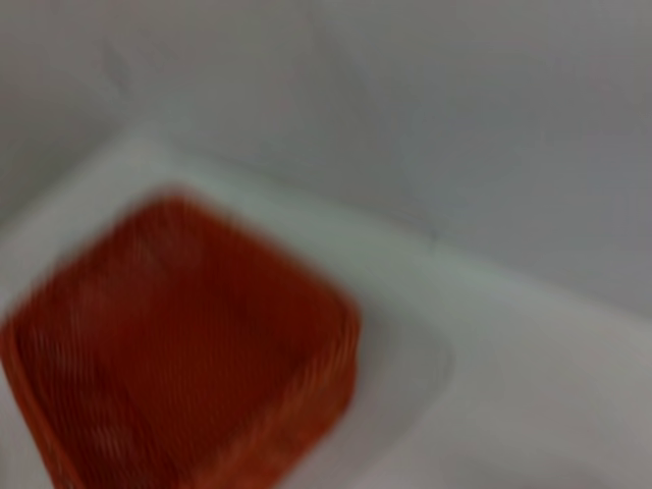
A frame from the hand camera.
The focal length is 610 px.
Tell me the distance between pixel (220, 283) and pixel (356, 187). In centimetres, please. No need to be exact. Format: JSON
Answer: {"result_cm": 17}
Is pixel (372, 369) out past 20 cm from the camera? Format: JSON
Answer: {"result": true}
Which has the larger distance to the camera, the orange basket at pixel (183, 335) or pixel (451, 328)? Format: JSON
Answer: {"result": "orange basket at pixel (183, 335)"}
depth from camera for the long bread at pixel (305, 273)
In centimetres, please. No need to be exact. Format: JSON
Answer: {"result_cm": null}
